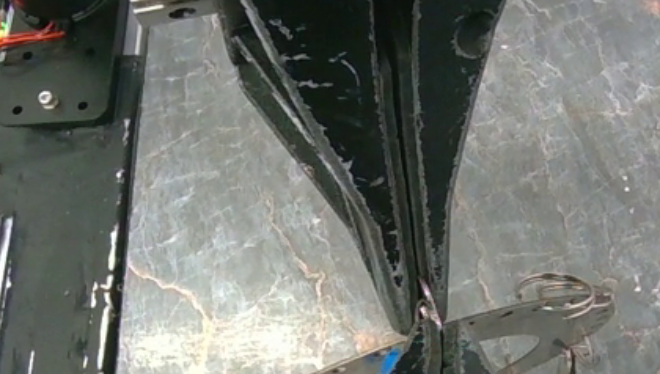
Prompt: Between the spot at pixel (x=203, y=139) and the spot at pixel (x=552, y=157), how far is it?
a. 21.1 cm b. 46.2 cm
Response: a

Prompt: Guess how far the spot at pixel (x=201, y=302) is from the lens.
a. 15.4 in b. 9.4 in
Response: a

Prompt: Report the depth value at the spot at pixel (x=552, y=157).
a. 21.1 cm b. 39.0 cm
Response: b

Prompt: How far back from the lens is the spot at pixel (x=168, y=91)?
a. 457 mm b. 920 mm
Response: a

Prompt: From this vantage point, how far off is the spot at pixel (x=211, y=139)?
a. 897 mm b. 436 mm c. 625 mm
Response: b

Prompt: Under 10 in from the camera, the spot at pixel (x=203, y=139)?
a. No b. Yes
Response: a

